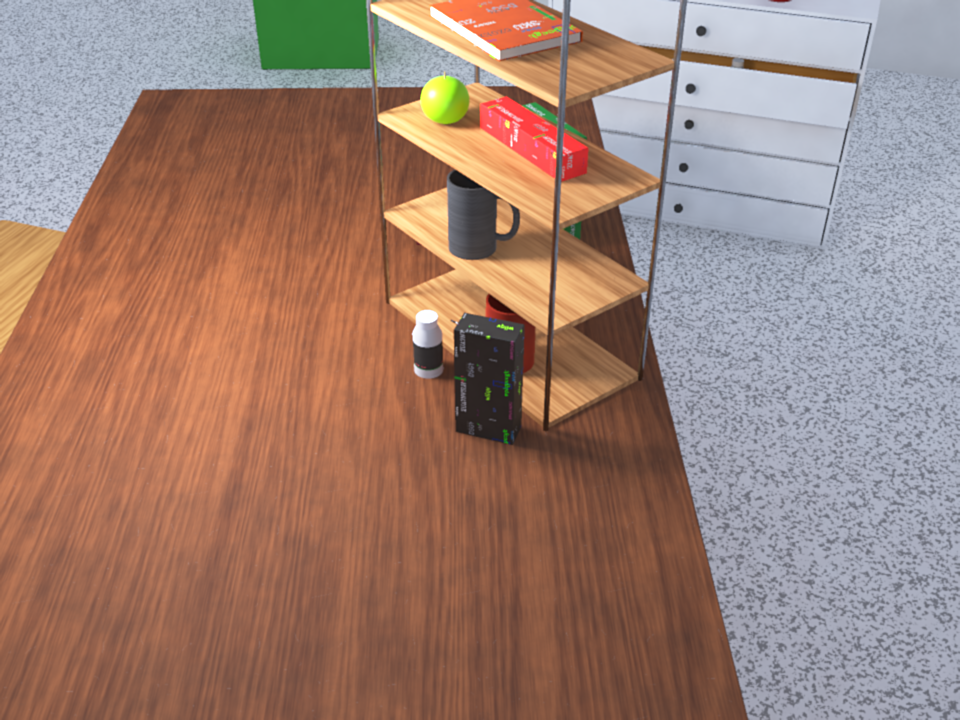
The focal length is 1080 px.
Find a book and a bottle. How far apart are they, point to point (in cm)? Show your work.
Book: at (504, 26), depth ≈ 133.9 cm
Bottle: at (427, 345), depth ≈ 154.9 cm
Difference in the image plane ≈ 40.7 cm
Depth difference = 154.9 - 133.9 = 21.0 cm
Straight-line distance = sqrt(difference in the image plane^2 + depth difference^2) = sqrt(40.7^2 + 21.0^2) = 45.8 cm
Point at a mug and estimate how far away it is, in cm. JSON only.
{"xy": [474, 218], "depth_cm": 148.8}
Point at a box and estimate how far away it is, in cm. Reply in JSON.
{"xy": [532, 137], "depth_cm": 139.9}
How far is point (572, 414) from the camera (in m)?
1.52
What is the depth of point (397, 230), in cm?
191.9
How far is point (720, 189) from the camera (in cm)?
312.4
